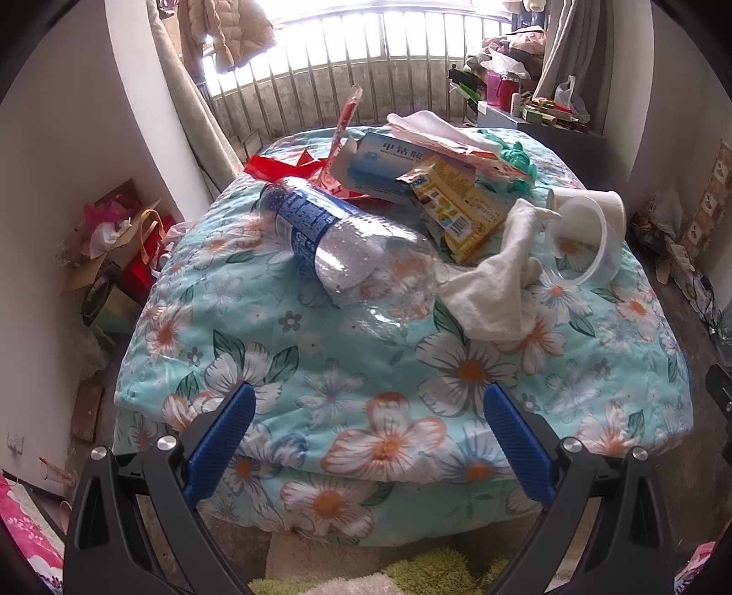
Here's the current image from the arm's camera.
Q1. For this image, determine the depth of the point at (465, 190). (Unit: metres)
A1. I'd say 0.262 metres.

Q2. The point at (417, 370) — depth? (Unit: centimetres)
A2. Close to 18.9 centimetres.

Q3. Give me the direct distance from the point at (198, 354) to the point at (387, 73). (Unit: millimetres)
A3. It comes to 2356 millimetres.

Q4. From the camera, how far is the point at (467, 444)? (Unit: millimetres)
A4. I'd estimate 150 millimetres.

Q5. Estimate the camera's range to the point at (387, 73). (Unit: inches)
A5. Close to 63.8 inches.

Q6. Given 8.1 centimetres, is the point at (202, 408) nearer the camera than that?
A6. No.

